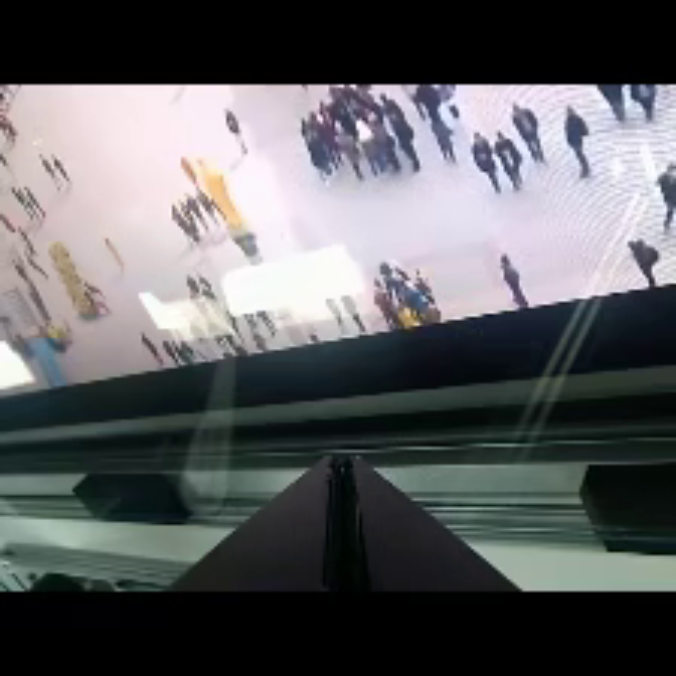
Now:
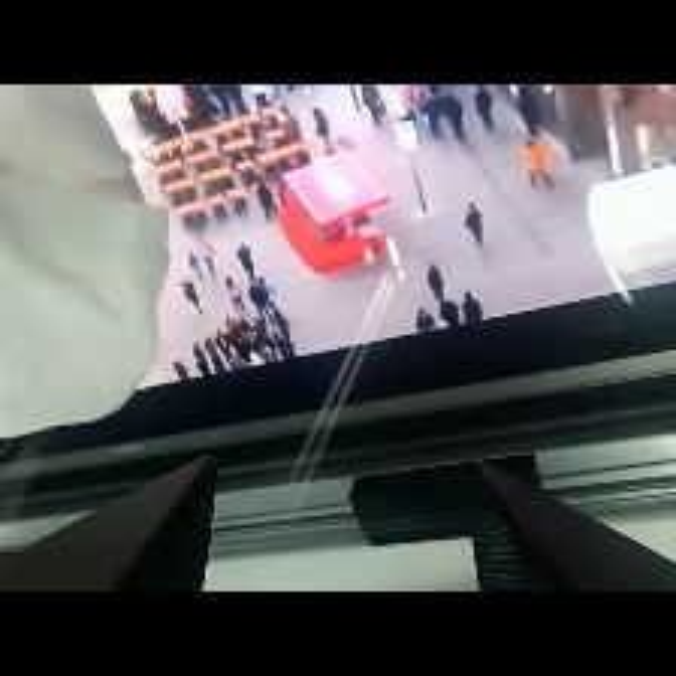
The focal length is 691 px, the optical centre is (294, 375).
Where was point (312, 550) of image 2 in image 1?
[524, 547]
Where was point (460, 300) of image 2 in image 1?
out of view
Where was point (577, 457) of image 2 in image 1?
out of view
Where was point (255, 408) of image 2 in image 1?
[454, 375]
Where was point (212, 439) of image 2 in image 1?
[403, 407]
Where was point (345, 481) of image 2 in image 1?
[572, 472]
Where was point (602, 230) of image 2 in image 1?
out of view
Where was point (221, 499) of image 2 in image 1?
[414, 475]
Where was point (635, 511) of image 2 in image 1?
out of view
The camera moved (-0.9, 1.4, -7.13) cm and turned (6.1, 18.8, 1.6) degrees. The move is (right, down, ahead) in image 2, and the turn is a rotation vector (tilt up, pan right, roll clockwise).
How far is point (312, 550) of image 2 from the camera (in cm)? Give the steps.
Match in image 1: (524, 547)
Lens distortion: small
Without the rotation = (524, 547) rotated by (-6.1, -18.8, -1.6) degrees = (298, 613)
Parallax in y = 613 − 550 = 63 px
Pixels from centre = 613 − 375 = 238 px
Depth = (focal length × move down − pixels from centre × move ahead) ÷ parallax = (691 × 1.4 − 238 × (-7.13)) ÷ 63 = (967.4 − (-1696.94)) ÷ 63 = 2664.34 ÷ 63 = 42.3 cm
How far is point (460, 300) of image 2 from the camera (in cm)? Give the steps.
Match in image 1: out of view, so can't triangulate
Depth by eye ≈ 32.3 cm
